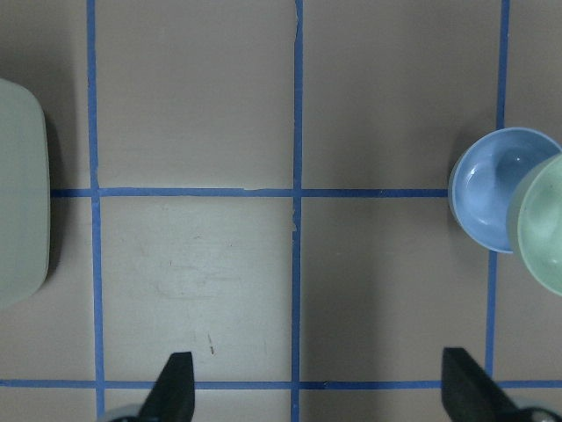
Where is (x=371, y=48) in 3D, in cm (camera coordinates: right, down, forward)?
(10.3, -19.1, 47.6)

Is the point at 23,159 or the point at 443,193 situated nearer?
the point at 23,159

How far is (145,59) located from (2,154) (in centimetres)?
18.4

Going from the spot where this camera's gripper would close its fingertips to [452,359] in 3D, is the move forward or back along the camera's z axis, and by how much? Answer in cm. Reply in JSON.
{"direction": "back", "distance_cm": 2.4}

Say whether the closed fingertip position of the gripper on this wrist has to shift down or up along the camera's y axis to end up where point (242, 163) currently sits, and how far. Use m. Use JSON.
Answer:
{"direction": "up", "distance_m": 0.116}

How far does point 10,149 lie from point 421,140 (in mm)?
445

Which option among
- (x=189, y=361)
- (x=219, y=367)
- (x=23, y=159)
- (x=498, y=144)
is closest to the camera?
(x=189, y=361)

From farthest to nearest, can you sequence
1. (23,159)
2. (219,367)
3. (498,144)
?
(219,367) → (498,144) → (23,159)

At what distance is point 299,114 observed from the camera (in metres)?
0.481

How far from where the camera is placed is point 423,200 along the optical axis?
491 mm

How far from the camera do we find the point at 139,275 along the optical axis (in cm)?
49.2

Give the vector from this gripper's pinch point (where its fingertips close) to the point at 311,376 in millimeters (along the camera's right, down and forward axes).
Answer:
(22, 146, 344)

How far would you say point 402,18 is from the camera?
1.553ft

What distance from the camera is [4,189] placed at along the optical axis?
1.297ft

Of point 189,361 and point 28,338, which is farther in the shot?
point 28,338

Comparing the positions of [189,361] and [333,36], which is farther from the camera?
[333,36]

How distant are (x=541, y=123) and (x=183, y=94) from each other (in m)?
0.429

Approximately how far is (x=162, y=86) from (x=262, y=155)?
0.465 feet

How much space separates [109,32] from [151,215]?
0.217 meters

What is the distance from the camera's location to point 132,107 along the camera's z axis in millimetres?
477

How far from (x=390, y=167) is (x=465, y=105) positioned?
0.115 metres

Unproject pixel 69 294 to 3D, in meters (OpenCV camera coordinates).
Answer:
(-0.258, 0.098, 0.492)

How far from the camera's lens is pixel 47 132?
478mm

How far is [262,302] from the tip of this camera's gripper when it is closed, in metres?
0.343

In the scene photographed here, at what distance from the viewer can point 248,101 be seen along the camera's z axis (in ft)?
1.570

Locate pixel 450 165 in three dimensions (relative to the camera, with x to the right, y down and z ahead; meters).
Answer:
(0.200, -0.056, 0.489)

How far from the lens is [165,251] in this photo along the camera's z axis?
1.608 ft
